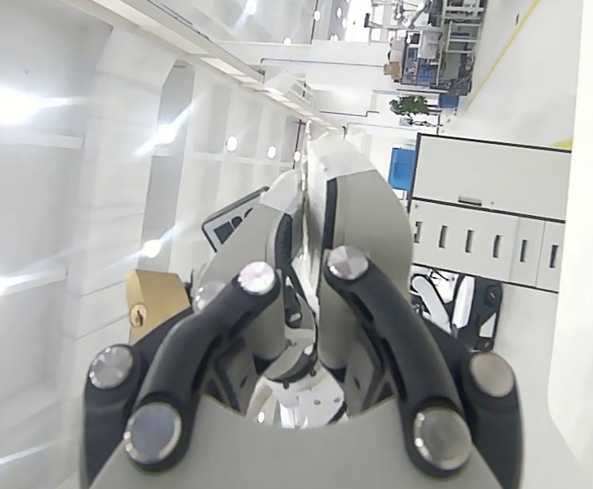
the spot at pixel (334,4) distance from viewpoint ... 5.739 m
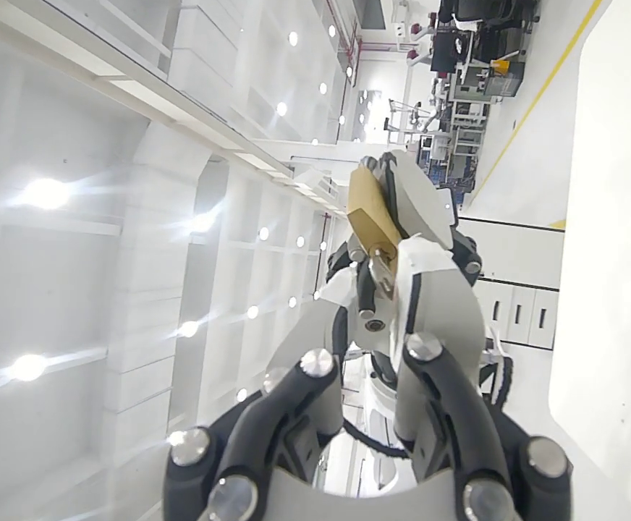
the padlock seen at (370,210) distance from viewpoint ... 0.136 m
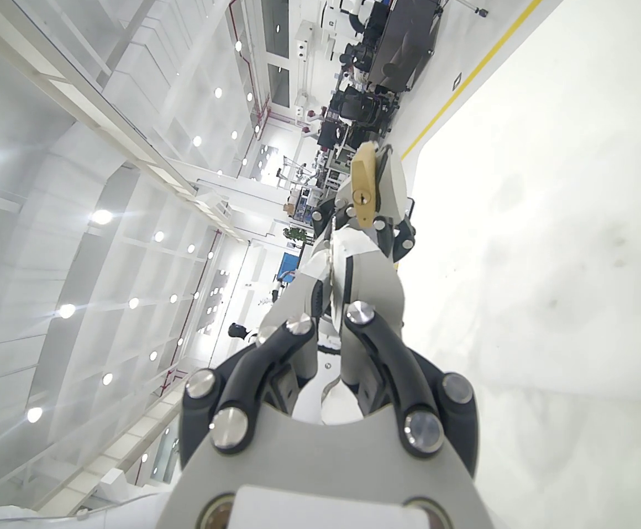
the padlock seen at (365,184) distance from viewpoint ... 0.157 m
